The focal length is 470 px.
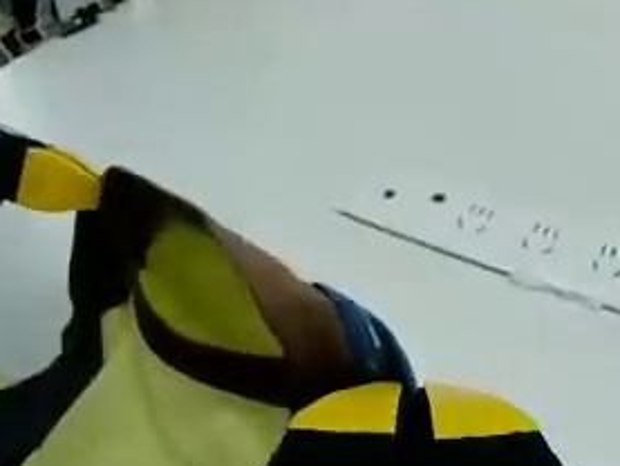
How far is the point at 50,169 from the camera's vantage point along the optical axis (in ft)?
0.634

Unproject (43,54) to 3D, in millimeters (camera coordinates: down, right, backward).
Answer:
(-500, -856, -1232)

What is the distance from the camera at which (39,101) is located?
2.591ft

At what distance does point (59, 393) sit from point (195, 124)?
12.55 inches

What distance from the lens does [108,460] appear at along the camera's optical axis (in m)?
0.200

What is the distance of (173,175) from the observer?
409mm

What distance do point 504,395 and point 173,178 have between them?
322mm

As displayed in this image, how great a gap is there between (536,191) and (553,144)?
2.21 inches

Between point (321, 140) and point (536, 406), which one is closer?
point (536, 406)

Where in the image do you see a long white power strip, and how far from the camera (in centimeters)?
(583, 254), 22.6 centimeters

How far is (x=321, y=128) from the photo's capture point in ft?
1.324

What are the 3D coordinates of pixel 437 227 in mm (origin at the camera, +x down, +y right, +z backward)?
(-3, 76, -276)

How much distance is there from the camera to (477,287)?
0.234m

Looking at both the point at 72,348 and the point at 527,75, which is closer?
the point at 72,348

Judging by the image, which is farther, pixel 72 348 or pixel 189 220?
pixel 72 348

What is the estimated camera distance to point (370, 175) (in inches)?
13.08

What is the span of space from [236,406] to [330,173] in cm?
19.4

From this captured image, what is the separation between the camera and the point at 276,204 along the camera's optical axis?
338mm

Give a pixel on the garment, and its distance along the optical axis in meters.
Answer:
(135,444), 0.205 meters
